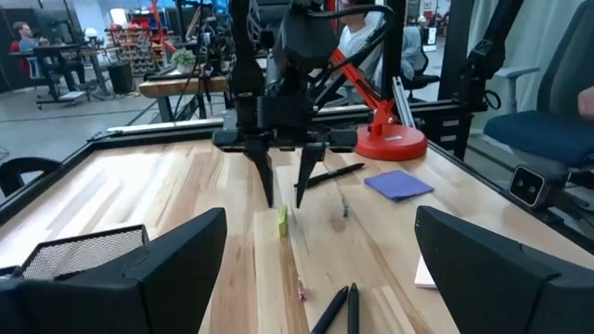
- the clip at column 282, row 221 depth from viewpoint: 15.4 inches
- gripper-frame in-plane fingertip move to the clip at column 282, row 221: 1.3 inches left; 5.6 inches down
